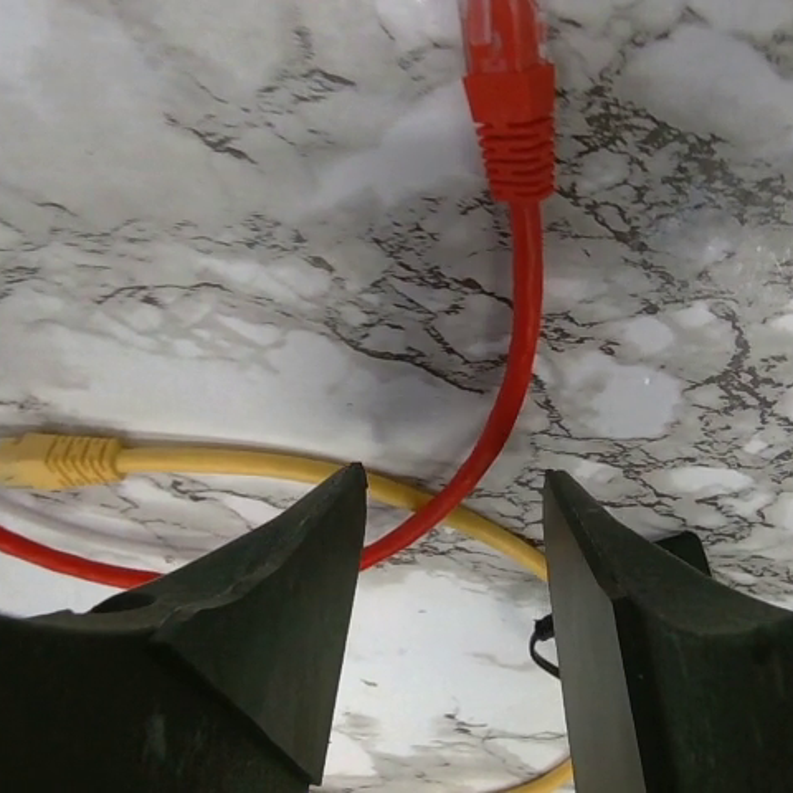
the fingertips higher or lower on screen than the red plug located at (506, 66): Lower.
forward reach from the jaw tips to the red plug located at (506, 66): 25 millimeters.
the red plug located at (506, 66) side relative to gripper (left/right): Right.
